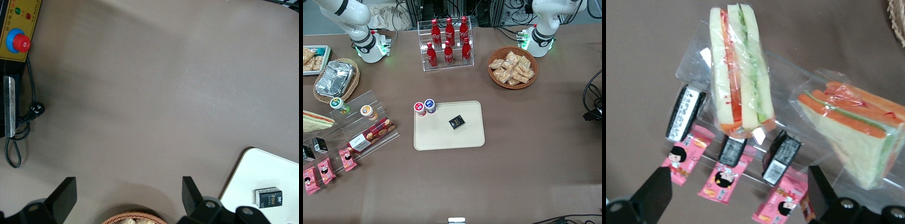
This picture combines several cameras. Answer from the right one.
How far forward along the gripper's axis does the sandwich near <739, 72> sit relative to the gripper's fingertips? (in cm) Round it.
For the fingertips to be even with the sandwich near <739, 72>, the arm must advance 6 cm.
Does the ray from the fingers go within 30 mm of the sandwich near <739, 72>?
no
